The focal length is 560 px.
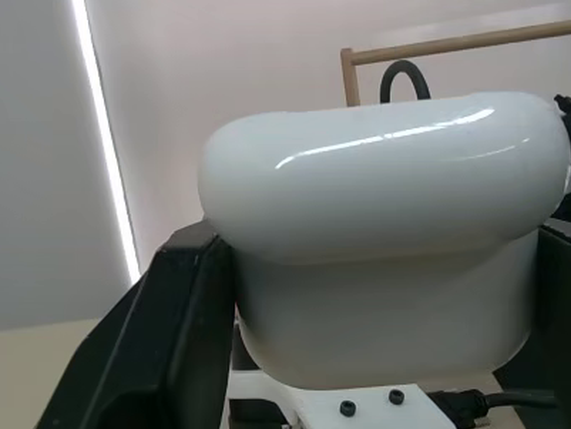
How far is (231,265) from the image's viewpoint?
9.5 centimetres

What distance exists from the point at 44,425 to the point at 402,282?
5.3cm

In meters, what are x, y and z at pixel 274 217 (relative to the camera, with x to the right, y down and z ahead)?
(-0.001, 0.000, 0.077)

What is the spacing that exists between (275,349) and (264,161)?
36mm

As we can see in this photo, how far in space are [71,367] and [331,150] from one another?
4.2 centimetres

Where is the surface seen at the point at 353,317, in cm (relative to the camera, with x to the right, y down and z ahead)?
(1.1, 1.7, 9.1)

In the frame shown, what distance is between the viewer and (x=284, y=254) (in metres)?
0.08

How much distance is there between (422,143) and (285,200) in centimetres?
2.0

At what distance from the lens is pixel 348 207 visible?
7.6 cm

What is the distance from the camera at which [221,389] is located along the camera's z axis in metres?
0.09

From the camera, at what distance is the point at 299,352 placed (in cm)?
9.5

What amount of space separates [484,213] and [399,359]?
0.03 m

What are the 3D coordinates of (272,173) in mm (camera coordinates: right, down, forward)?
(-2, -6, 77)

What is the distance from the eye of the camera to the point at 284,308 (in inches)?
3.63

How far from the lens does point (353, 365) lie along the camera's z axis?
9.5cm

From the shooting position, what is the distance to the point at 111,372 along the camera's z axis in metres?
0.06

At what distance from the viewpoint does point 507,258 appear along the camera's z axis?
8.5cm
